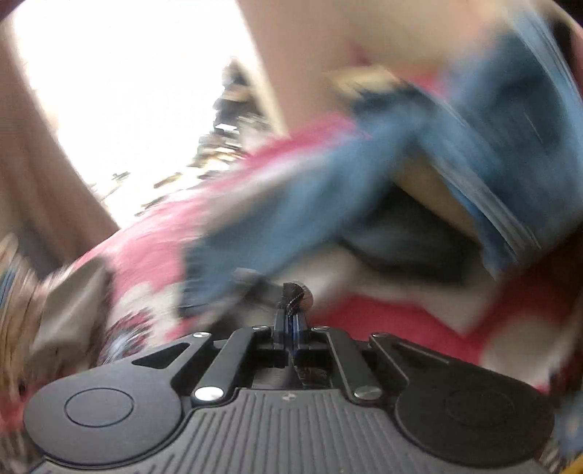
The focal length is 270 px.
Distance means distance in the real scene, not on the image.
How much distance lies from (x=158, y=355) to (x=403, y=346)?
7.1 cm

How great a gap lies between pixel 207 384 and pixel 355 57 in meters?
1.58

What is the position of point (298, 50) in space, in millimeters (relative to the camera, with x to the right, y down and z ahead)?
(47, -1069, 1218)

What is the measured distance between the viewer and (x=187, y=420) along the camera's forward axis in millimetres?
43

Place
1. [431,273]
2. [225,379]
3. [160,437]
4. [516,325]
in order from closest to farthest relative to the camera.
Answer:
[160,437], [225,379], [516,325], [431,273]

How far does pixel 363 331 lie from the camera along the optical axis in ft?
0.51

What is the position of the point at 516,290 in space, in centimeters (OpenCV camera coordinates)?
(14.7, 2.9, 12.9)

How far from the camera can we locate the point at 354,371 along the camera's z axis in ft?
0.20

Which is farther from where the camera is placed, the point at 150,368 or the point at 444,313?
the point at 444,313

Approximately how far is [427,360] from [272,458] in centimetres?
4.9

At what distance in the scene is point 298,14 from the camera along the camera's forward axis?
1083mm

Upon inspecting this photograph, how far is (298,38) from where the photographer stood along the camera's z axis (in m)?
1.18

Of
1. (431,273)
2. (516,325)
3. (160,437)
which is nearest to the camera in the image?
(160,437)

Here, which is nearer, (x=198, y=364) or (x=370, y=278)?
(x=198, y=364)

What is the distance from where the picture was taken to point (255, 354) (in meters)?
0.08

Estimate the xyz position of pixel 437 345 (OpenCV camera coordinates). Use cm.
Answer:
(8.2, 5.5, 12.9)

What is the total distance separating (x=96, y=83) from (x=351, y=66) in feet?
4.79

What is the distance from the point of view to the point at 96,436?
0.102 ft

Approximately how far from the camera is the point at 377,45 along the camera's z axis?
1.10m

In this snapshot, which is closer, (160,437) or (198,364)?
(160,437)

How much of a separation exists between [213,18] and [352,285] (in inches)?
80.06

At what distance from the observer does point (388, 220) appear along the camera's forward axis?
0.20m
